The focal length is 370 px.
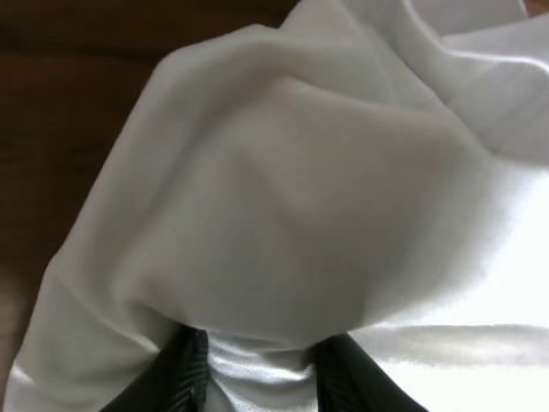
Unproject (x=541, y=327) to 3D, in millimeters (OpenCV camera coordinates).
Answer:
(99, 45, 143)

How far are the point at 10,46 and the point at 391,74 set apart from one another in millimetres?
90

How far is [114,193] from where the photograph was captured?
0.280ft

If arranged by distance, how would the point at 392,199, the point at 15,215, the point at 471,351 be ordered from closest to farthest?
1. the point at 15,215
2. the point at 392,199
3. the point at 471,351

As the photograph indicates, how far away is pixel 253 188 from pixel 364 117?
0.113ft

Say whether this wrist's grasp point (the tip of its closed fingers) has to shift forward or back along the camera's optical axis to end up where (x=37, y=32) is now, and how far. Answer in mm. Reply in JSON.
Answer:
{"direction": "back", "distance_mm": 22}

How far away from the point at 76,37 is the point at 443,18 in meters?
0.095

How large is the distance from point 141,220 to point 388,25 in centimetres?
8.1

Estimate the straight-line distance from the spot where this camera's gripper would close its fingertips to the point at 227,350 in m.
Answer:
0.007

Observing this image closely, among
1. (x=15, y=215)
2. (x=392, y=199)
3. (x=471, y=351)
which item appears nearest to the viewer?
(x=15, y=215)

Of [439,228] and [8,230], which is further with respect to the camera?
[439,228]

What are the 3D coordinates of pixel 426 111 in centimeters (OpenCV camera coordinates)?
(4.2, -2.6, 10.5)

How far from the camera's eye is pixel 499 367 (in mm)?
137

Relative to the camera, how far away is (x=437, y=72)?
10.7 centimetres

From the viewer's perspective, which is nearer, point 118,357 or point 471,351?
point 118,357

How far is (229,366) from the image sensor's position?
0.320 feet

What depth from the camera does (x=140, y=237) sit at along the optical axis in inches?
3.49

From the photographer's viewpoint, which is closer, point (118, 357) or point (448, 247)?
point (118, 357)

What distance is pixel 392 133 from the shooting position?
0.330 feet

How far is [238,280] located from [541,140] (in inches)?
4.22

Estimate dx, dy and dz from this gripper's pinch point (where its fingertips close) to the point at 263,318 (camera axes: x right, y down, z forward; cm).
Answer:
(0.4, -0.5, 0.1)

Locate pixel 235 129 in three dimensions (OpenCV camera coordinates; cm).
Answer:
(-1.0, -1.8, 8.9)

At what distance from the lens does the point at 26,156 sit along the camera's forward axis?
8.0 cm

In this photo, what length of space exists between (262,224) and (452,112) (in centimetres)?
6.5

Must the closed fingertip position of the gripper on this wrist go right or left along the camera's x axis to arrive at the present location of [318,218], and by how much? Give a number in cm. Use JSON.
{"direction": "right", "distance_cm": 1.8}

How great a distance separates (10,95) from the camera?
75 mm

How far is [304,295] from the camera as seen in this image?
0.101 m
